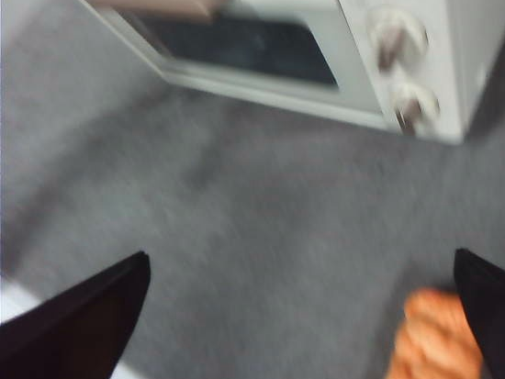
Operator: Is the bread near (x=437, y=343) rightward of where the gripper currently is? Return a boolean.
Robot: True
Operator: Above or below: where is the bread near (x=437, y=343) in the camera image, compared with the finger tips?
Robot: The bread near (x=437, y=343) appears below the finger tips in the camera image.
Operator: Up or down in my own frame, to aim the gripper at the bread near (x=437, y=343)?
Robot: The gripper should go down.
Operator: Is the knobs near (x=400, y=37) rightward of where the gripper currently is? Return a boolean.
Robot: True
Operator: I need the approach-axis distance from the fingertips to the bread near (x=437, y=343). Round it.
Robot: That'd be 0.10 metres.
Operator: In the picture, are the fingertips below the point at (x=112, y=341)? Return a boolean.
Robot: False.
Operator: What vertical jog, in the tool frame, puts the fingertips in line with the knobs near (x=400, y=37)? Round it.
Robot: The gripper should go 0.05 metres up.
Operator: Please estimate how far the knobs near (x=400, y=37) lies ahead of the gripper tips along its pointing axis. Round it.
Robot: Around 0.15 metres forward.
